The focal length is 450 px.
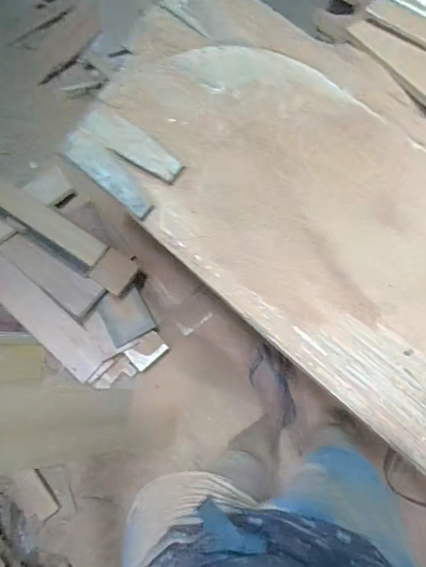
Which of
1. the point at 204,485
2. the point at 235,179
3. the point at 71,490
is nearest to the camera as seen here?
the point at 204,485

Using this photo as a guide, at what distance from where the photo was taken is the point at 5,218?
1.28m

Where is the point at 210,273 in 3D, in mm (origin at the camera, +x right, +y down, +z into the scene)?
(-5, -16, 739)

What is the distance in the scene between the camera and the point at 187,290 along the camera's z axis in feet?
4.39

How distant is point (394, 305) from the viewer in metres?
0.68

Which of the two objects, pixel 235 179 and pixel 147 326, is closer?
pixel 235 179

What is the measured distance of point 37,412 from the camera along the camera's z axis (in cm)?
142.5

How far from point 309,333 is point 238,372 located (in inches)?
26.11

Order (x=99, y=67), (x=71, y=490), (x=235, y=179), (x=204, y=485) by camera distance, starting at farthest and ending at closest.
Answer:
1. (x=71, y=490)
2. (x=99, y=67)
3. (x=235, y=179)
4. (x=204, y=485)

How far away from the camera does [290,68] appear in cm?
73.1

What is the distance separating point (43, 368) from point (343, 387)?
3.478 ft

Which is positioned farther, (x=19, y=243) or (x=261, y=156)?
(x=19, y=243)

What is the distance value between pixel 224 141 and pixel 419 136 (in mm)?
311

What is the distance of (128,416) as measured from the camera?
146.3 centimetres

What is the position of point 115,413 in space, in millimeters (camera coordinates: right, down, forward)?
(-320, 427, 1463)

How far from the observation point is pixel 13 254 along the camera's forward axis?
1.34m

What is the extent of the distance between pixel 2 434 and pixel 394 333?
1.23m

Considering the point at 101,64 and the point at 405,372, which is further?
the point at 101,64

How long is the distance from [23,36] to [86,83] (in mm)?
269

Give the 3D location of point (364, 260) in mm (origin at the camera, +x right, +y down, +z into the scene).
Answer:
(234, -36, 689)

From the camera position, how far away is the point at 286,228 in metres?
0.72

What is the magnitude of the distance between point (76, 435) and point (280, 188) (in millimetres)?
1124

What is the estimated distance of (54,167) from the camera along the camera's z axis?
1.32m
